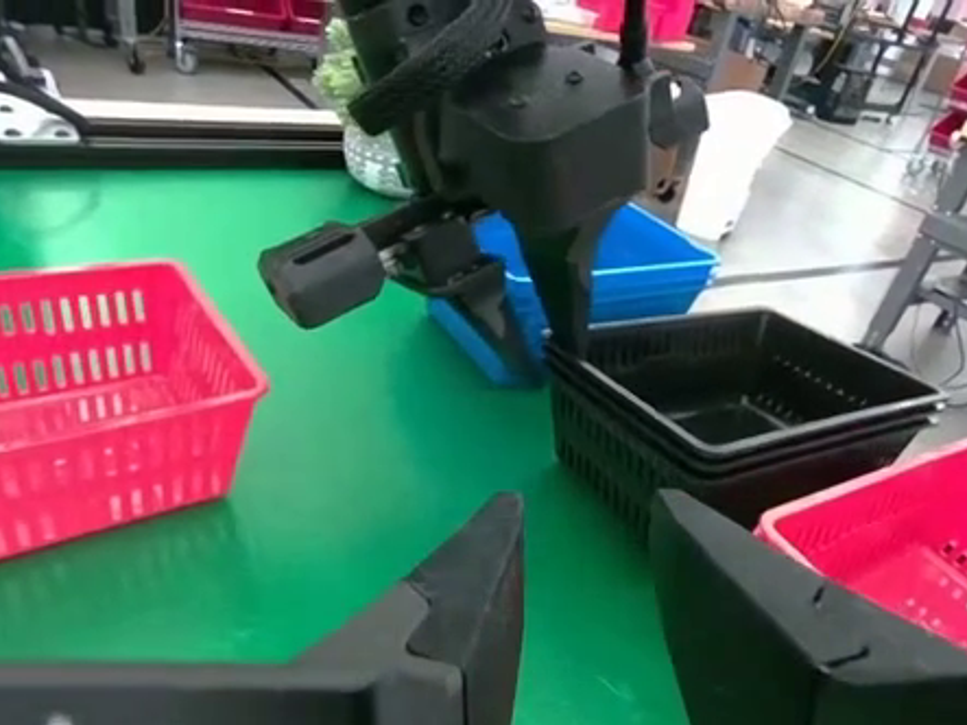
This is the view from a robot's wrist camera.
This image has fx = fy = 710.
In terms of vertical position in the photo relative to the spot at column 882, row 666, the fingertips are further up.
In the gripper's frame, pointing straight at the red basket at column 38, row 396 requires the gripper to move down.
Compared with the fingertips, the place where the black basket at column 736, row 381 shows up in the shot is higher.
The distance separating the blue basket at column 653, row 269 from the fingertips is 28.6 cm.
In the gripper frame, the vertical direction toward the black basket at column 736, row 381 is down.
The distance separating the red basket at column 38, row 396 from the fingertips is 28.5 cm.
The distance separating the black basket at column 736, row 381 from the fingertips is 30.8 cm.
